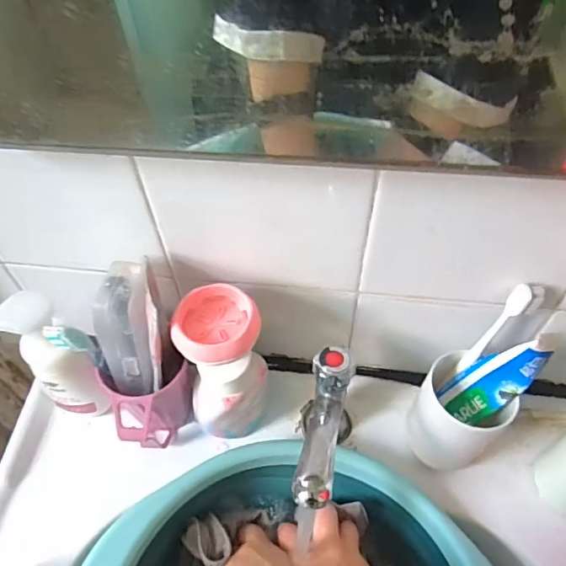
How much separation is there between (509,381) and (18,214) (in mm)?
425

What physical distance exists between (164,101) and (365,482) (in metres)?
0.883

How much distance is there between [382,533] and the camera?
0.470 m

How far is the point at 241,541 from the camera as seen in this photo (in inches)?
17.36

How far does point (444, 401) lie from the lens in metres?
0.451

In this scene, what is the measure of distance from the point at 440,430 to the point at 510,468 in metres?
0.114

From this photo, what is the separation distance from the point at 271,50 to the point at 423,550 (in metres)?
0.477

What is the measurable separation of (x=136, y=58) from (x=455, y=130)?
72.1cm

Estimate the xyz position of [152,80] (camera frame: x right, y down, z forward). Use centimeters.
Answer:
(-26.4, -40.9, 103.7)

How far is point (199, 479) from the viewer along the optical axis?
42.7 centimetres

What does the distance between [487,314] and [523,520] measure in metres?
0.198

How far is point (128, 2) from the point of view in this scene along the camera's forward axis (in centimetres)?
94.1

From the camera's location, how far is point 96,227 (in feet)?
1.568

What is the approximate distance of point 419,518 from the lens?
44.5 cm

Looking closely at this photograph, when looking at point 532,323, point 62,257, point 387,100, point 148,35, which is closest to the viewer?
point 387,100

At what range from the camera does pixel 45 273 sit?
466 millimetres

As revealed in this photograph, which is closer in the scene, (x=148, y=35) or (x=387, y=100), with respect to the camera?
(x=387, y=100)

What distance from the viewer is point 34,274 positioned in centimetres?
46.2

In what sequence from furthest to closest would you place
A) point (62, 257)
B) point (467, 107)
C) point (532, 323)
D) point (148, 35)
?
point (148, 35) → point (467, 107) → point (62, 257) → point (532, 323)

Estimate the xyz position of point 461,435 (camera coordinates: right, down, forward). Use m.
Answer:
(0.141, 0.121, 0.407)

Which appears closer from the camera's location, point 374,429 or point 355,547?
point 355,547

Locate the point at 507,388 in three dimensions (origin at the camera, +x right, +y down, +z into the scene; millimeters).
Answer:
(181, 85, 414)

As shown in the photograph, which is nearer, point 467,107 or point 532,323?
point 532,323
